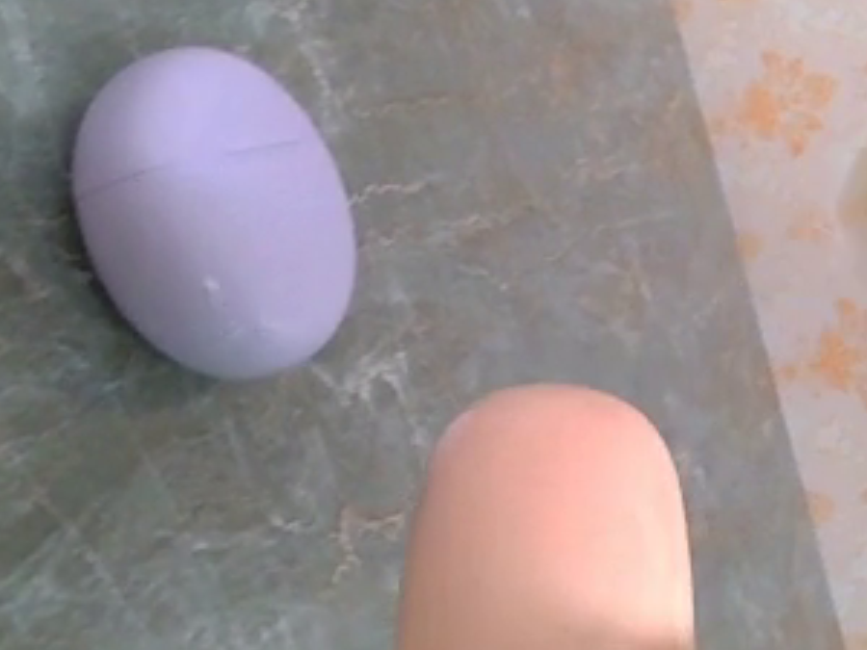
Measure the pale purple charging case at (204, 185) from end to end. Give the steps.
Physical size ≈ 4.8 cm
Opposite edges: (160, 53), (267, 374)
Apparent size = √((267 - 160)² + (374 - 53)²) = 338 px
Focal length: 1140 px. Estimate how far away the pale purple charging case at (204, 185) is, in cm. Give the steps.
Distance from the camera = focal length · physical size / apparent size = 1140 · 4.8 / 338 = 16.2 cm
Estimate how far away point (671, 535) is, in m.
0.08
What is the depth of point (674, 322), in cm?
41.1
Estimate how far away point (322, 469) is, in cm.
19.2
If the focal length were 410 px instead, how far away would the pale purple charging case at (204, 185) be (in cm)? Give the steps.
Distance from the camera = focal length · physical size / apparent size = 410 · 4.8 / 338 = 5.8 cm
